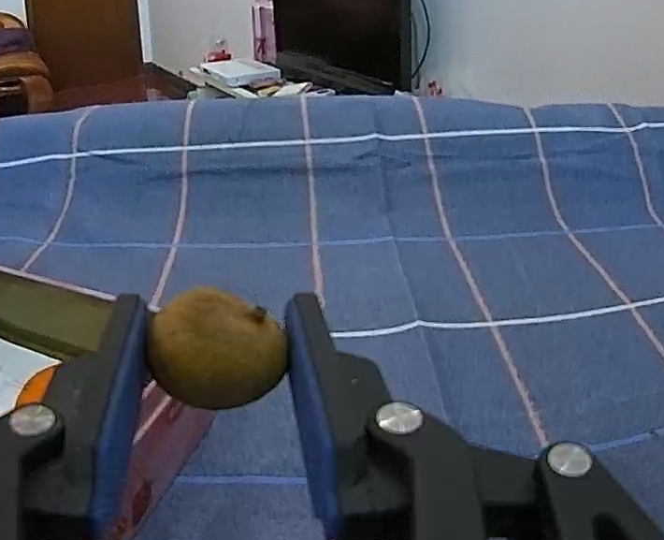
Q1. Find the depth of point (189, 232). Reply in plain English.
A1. The range from the camera to point (189, 232) is 0.365 meters.

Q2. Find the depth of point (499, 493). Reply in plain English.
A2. The range from the camera to point (499, 493) is 0.077 meters.

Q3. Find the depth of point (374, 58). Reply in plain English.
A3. The range from the camera to point (374, 58) is 1.673 meters.

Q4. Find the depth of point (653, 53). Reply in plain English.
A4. The range from the camera to point (653, 53) is 1.065 meters.

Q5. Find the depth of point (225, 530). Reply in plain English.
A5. The range from the camera to point (225, 530) is 0.185 meters.

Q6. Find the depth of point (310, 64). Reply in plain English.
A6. The range from the camera to point (310, 64) is 1.952 meters.

